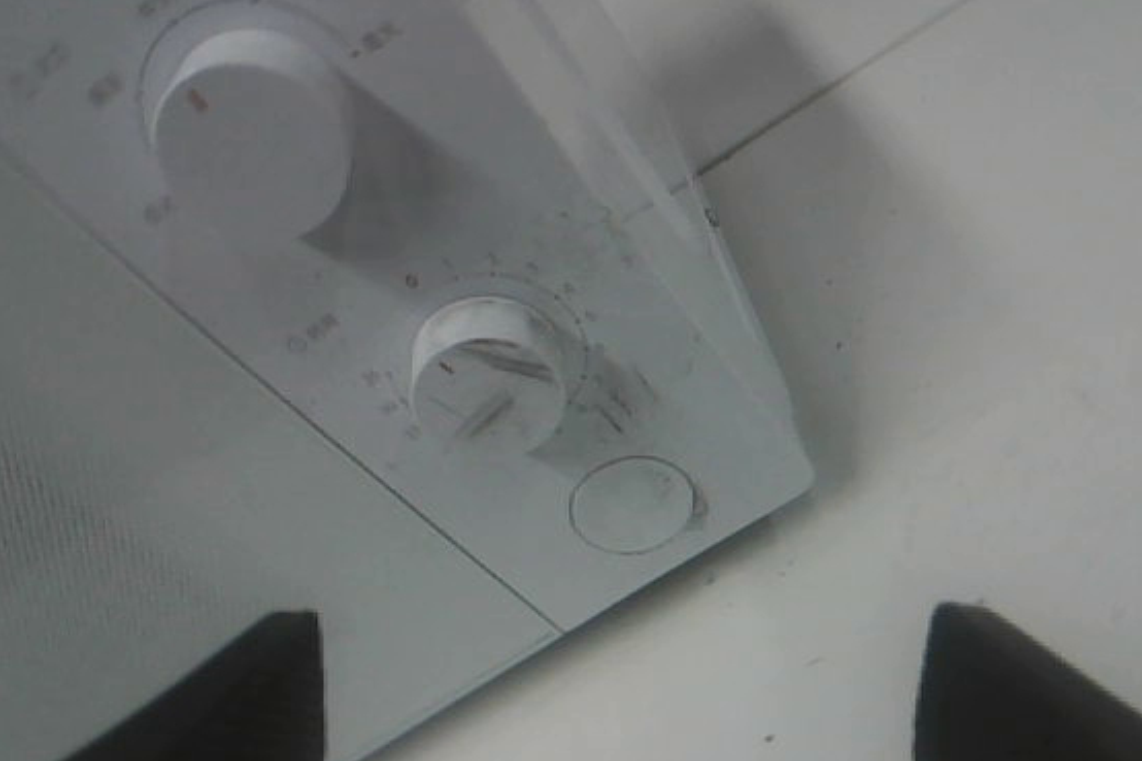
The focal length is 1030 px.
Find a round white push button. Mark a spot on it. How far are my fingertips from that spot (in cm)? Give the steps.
Where the fingertips would meet: at (621, 681), depth ~ 12.0 cm
Round white push button: at (633, 510), depth ~ 28.9 cm
Forward = object depth - fingertip depth = 28.9 - 12.0 = 16.9 cm
Right of the fingertips ~ 0.4 cm
Down from the fingertips ~ -0.4 cm
Straight-line distance = sqrt(forward**2 + right**2 + down**2) = sqrt(16.9**2 + 0.4**2 + (-0.4)**2) = 16.9 cm
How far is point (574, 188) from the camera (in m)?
0.231
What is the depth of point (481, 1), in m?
0.224
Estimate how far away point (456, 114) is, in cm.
21.8
